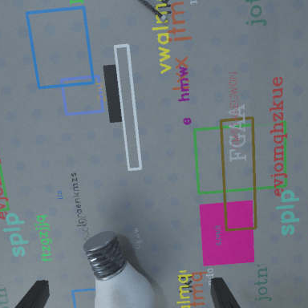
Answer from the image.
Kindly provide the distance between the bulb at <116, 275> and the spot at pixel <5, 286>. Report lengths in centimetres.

That's roughly 11.1 cm.

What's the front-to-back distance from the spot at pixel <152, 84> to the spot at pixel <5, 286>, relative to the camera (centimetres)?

Estimated 3.6 cm.

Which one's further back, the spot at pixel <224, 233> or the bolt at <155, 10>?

The spot at pixel <224, 233> is further.

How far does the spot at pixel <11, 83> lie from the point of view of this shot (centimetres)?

Its depth is about 22.4 cm.

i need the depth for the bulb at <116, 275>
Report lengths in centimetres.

21.6 cm from the camera.

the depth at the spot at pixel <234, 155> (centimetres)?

I'd estimate 23.1 cm.

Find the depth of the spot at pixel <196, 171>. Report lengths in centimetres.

Roughly 23.4 cm from the viewpoint.

